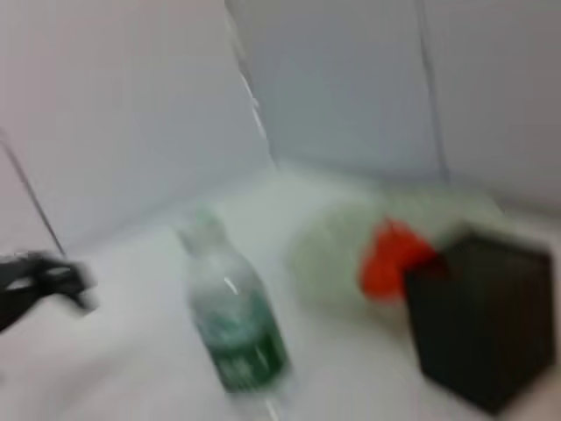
<question>Could you estimate how far the surface at [394, 138] is from the camera, in cm? Round it. Return JSON.</question>
<answer>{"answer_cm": 76}</answer>
<question>the depth at the bottle at [232, 316], in cm? Round it. Return JSON.</question>
<answer>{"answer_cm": 39}</answer>
<question>From this vantage point, how far off is the surface at [526, 74], in cm? Round it. Return JSON.</question>
<answer>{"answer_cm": 57}</answer>
<question>For the surface at [220, 87] and the surface at [444, 294], whose distance to the camera is larger? Return JSON.</question>
<answer>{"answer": "surface at [220, 87]"}</answer>
